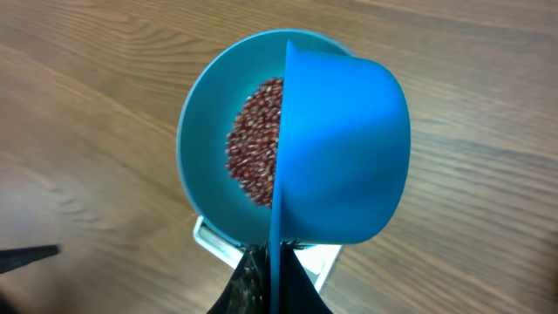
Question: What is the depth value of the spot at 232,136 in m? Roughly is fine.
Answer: 0.28 m

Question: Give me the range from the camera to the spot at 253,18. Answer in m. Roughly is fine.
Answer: 0.34 m

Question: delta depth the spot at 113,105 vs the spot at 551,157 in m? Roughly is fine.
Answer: 0.17 m

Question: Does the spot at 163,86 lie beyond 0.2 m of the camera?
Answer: yep

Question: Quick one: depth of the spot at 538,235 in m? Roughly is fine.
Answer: 0.23 m

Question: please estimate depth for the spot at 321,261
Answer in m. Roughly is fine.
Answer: 0.27 m

